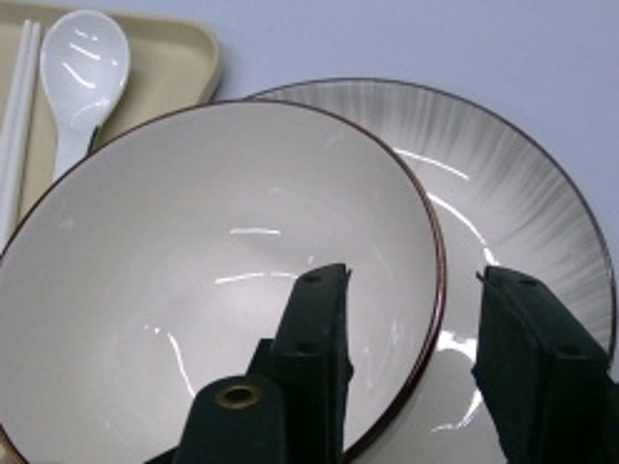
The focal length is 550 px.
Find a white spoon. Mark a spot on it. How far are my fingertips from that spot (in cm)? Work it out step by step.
Where the fingertips would meet: pixel (410, 332), depth: about 11.2 cm
White spoon: pixel (86, 43), depth: about 30.5 cm
Ahead = object depth - fingertip depth = 30.5 - 11.2 = 19.3 cm
Right of the fingertips: about -16.7 cm
Down from the fingertips: about -14.9 cm
Distance = sqrt(ahead^2 + right^2 + down^2) = sqrt(19.3^2 + (-16.7)^2 + (-14.9)^2) = 29.6 cm
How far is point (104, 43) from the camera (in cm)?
30.4
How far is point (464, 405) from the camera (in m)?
0.23
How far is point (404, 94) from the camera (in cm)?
28.8
